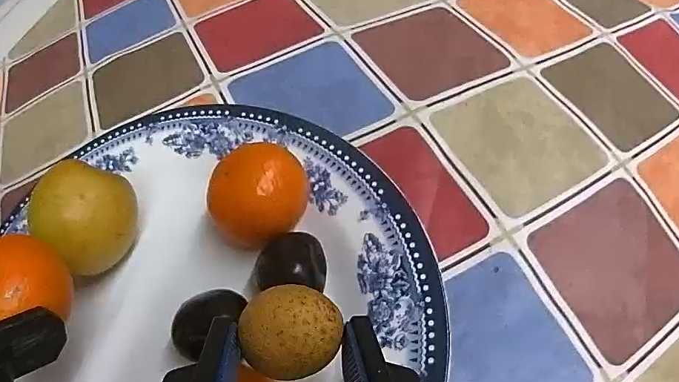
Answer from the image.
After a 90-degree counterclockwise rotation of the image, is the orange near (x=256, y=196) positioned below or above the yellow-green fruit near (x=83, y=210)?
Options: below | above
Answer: above
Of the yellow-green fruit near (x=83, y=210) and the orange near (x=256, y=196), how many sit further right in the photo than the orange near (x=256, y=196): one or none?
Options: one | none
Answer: none
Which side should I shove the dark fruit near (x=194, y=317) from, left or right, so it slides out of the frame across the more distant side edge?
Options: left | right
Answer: left
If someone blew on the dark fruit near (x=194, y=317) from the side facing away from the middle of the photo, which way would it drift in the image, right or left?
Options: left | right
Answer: right
